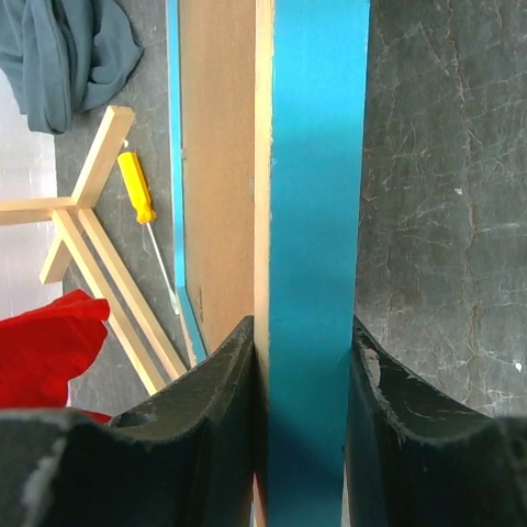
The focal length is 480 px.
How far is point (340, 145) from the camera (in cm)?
9.1
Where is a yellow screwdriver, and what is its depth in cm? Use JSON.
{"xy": [129, 164], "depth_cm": 44.3}
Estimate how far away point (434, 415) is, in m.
0.072
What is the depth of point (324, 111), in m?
0.089
